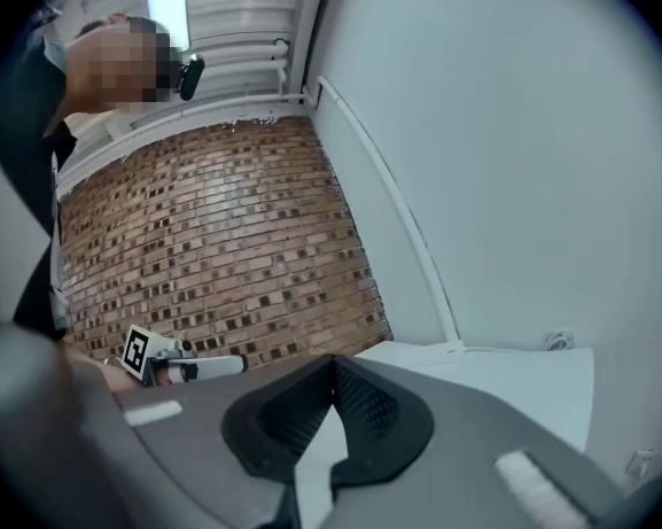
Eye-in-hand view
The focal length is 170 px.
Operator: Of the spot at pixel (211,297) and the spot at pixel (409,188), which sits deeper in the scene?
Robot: spot at pixel (211,297)
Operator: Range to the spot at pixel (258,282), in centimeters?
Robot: 77.2
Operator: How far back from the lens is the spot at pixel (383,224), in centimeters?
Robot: 72.6
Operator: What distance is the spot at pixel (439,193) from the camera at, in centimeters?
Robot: 43.6
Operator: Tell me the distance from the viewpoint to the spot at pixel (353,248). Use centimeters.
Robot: 93.7
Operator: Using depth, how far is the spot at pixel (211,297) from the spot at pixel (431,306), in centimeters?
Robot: 92.0
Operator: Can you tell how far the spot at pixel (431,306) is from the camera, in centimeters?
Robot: 55.3
